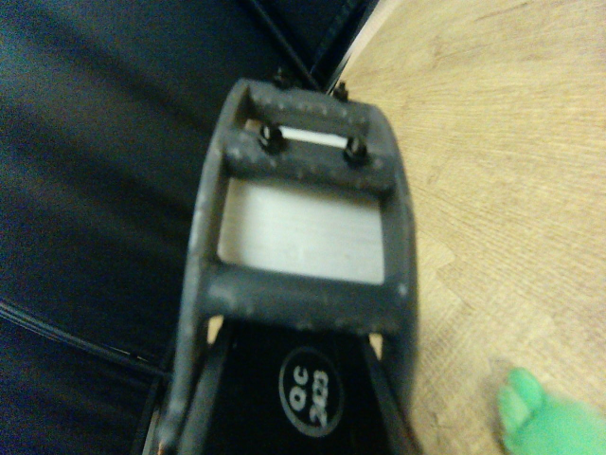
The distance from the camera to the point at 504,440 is 0.129 meters.
